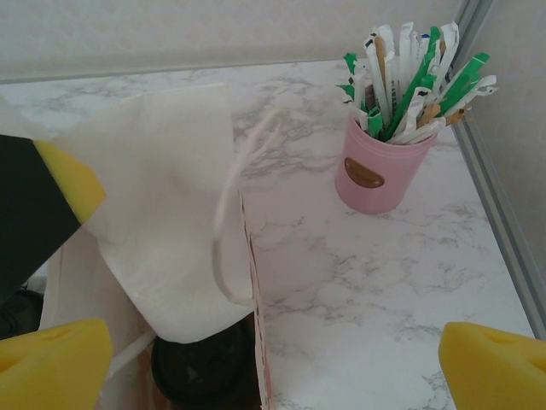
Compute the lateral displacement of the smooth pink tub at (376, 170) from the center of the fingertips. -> Just about 4.7in right.
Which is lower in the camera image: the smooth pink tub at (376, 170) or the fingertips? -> In the camera image, the fingertips appear lower than the smooth pink tub at (376, 170).
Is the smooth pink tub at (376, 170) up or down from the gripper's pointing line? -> Move down.
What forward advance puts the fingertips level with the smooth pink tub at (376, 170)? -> Still 12.5in.
